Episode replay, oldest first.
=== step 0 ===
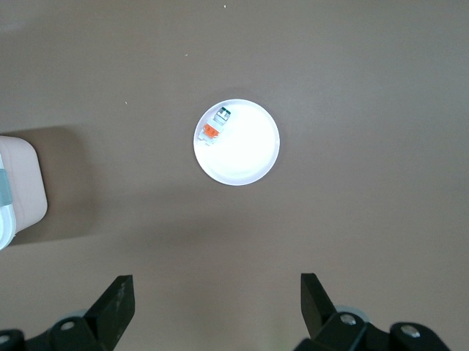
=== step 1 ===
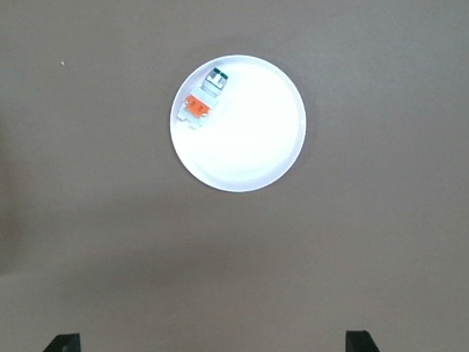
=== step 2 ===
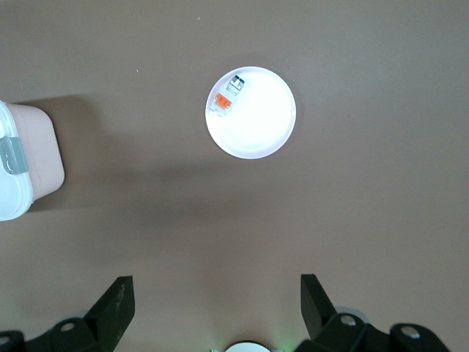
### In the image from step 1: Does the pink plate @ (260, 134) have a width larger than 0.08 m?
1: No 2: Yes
2

